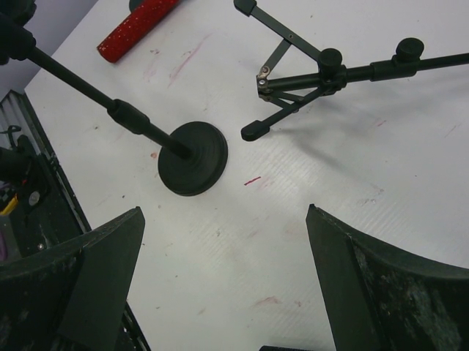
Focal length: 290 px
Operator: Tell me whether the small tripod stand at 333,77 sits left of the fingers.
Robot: No.
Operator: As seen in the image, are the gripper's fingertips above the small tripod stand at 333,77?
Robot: No.
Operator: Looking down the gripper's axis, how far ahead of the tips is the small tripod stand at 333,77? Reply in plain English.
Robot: The remaining forward travel before the fingers are even with the small tripod stand at 333,77 is 0.165 metres.
